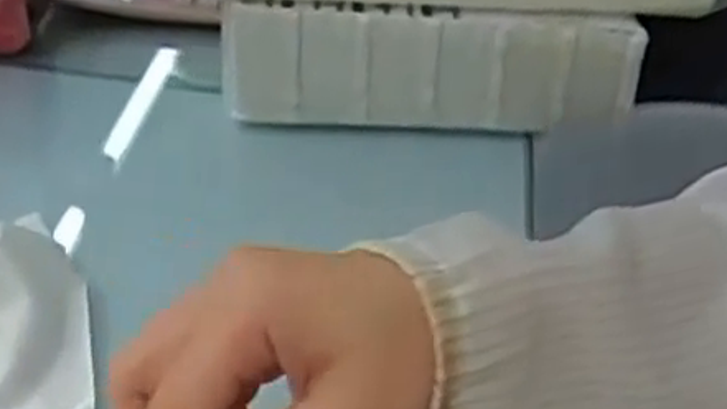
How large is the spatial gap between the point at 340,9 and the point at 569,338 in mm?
285

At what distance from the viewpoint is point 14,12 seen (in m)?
0.607

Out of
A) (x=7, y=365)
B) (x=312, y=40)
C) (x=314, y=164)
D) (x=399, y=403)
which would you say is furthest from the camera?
(x=314, y=164)

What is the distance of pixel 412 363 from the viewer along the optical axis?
0.985ft

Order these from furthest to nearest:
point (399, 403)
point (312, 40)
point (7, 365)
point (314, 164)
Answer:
1. point (314, 164)
2. point (312, 40)
3. point (7, 365)
4. point (399, 403)

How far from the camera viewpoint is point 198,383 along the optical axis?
1.013ft

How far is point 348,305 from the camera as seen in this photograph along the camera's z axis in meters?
0.304

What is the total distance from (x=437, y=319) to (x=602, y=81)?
0.327m

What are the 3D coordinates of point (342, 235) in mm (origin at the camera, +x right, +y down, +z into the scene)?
(-13, 18, 666)

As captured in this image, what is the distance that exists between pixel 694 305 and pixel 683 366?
0.021 m

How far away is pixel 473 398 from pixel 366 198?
0.344 meters

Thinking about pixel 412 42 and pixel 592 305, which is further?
pixel 412 42

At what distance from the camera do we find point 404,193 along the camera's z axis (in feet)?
2.127

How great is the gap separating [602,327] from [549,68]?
0.276 m

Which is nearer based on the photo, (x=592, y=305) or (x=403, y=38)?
(x=592, y=305)

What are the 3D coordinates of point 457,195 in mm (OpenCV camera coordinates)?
(56, -5, 652)

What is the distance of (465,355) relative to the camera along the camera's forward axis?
30.5 cm

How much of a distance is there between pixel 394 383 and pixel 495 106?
315 mm

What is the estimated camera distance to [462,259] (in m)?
0.319

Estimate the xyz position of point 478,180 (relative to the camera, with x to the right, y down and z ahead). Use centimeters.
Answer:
(6.8, -1.4, 64.5)

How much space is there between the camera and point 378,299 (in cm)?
30.4

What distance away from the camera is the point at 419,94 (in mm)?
585

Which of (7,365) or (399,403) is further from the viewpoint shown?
(7,365)
